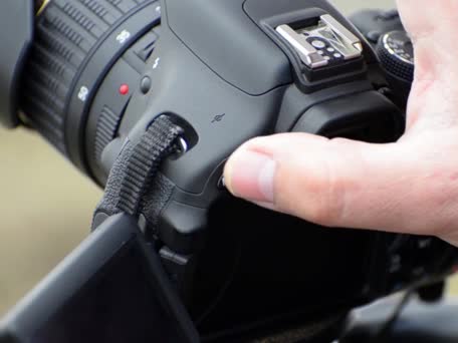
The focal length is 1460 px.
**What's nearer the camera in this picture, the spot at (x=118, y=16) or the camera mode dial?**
The camera mode dial is closer.

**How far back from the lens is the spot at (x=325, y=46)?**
It's 427 mm away.

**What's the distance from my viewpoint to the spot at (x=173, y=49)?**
Looks like 441 mm.

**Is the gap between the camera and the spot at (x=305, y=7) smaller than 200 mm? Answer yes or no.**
No.

